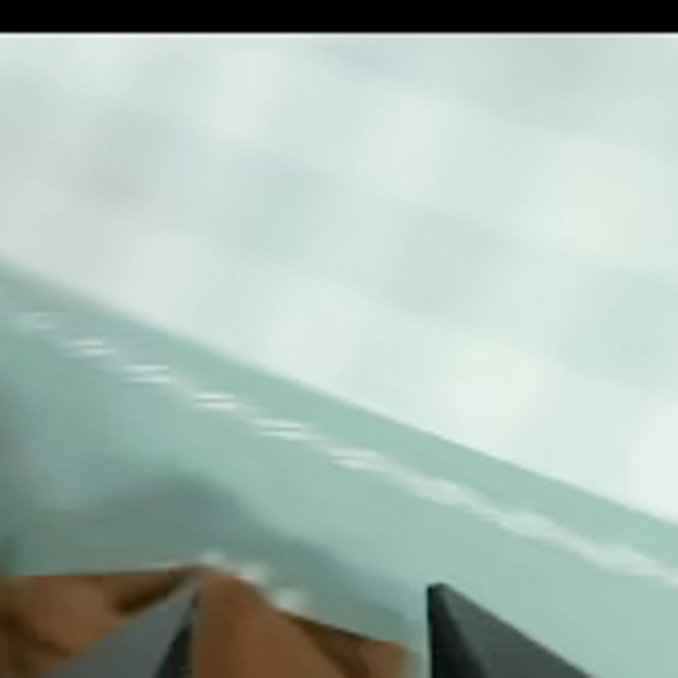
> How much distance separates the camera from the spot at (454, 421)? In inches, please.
14.0
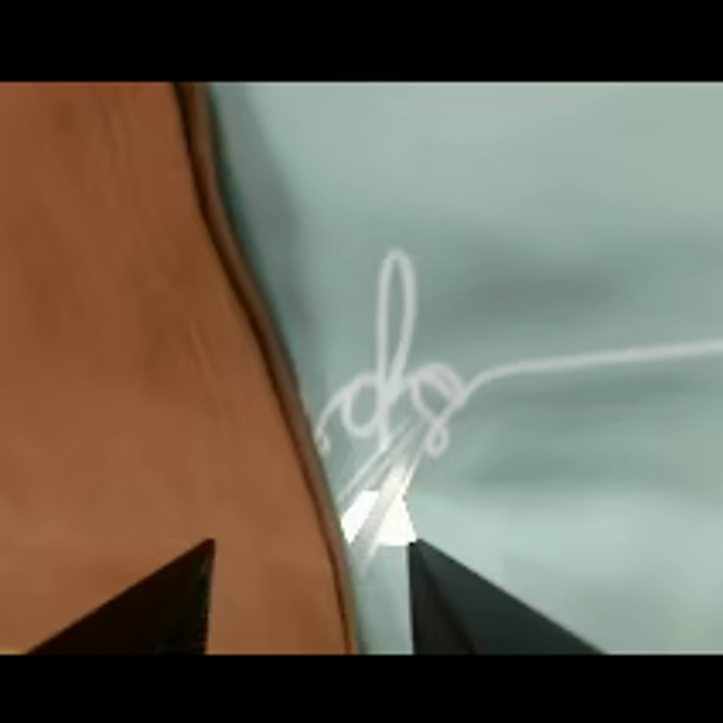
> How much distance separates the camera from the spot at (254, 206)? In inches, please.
7.0
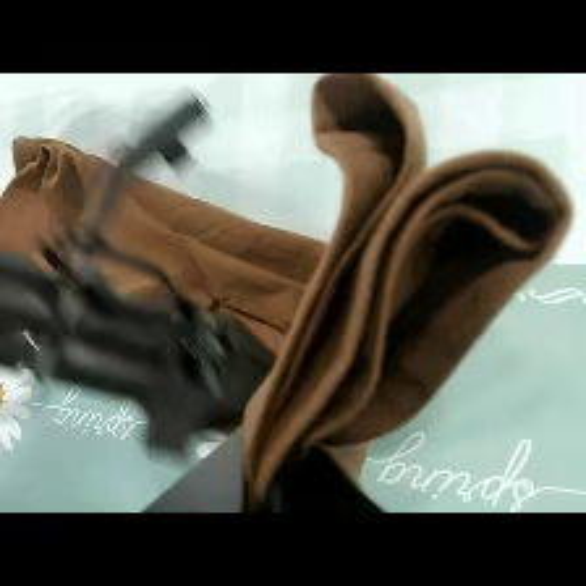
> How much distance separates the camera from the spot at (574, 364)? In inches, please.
14.1
